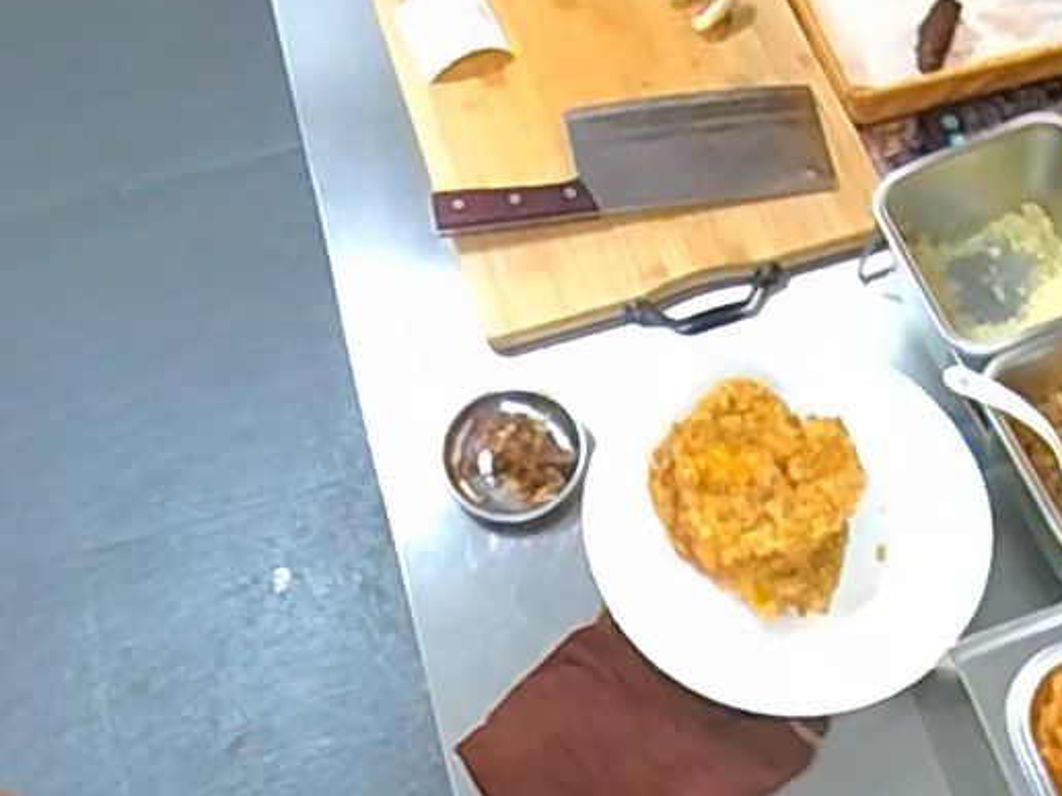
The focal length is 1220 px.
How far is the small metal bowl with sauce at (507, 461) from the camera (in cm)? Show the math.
Opposite edges: (442, 460), (588, 460)
Physical size ~ 9.5 cm
Size in pixels = 588 - 442 = 146 px
Distance from the camera = focal length * physical size / size in pixels = 1220 * 9.5 / 146 = 79.4 cm
